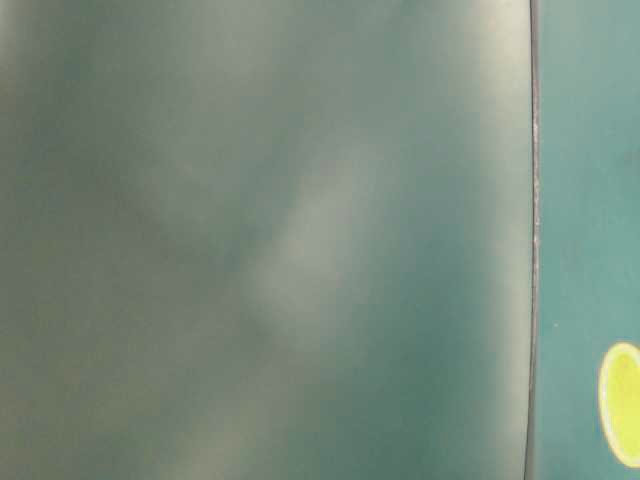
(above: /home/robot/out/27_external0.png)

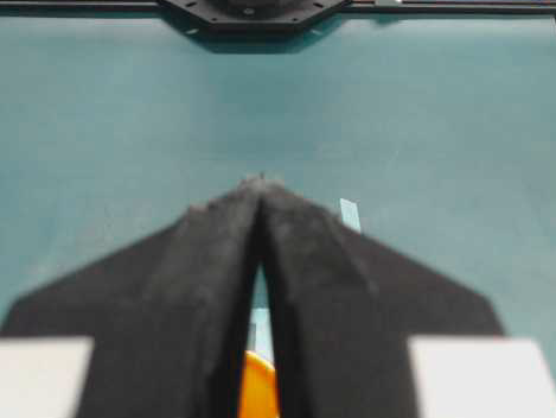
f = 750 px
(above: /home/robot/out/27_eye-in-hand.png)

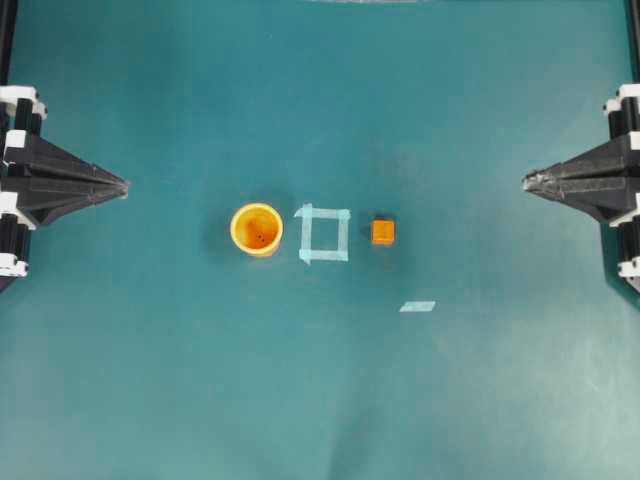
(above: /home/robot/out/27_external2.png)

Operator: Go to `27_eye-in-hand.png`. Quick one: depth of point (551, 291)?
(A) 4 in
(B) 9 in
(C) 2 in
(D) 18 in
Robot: D
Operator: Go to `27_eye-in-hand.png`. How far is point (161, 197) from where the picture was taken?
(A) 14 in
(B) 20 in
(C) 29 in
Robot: B
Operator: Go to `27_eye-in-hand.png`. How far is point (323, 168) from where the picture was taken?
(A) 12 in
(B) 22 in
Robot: B
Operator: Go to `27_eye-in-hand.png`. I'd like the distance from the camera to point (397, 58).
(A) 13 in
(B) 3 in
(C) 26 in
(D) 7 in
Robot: C
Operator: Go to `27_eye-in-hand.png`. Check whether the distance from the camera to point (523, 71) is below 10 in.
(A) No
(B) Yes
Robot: A
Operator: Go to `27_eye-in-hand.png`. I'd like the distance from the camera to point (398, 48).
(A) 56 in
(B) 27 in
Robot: B
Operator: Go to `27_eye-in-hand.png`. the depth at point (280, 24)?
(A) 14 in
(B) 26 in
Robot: B
